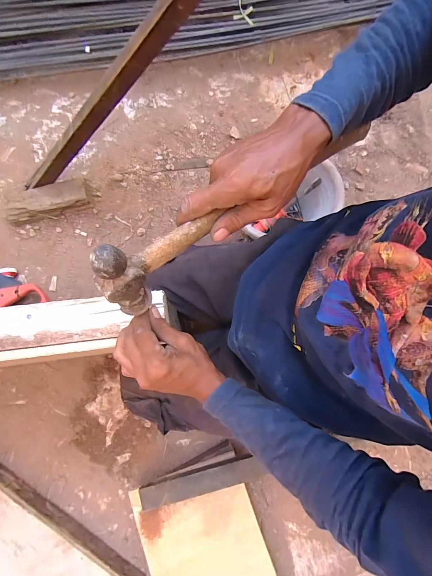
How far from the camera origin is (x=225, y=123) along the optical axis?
0.908 m

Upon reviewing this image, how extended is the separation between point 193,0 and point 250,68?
21.02 inches

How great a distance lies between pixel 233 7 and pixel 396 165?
677 mm

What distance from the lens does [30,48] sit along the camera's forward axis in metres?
0.886

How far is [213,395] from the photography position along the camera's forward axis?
326mm

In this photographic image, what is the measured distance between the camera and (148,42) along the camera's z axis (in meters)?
0.528

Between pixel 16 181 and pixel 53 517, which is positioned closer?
pixel 53 517

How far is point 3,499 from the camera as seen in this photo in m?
0.638

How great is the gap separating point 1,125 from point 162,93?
1.652ft

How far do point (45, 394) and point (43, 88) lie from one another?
91.3 centimetres

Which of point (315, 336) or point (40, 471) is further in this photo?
point (40, 471)

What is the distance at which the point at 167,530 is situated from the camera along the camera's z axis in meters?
0.635

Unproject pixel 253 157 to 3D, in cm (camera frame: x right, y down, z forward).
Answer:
(3.3, -11.3, 25.7)

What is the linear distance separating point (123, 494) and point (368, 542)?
636mm

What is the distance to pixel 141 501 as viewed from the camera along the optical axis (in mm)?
617

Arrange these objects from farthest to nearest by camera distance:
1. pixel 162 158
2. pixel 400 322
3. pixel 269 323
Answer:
pixel 162 158 > pixel 269 323 > pixel 400 322

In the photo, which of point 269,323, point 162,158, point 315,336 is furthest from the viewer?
point 162,158

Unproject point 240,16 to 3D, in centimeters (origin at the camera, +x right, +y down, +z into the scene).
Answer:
(7.3, -81.6, 89.4)

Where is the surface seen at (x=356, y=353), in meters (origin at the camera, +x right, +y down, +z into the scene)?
(0.146, 0.068, 0.303)

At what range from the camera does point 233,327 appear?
0.441 metres

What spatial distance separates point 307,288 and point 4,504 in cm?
80.5

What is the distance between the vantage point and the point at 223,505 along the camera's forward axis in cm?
65.1

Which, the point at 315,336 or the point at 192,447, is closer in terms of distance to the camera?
the point at 315,336
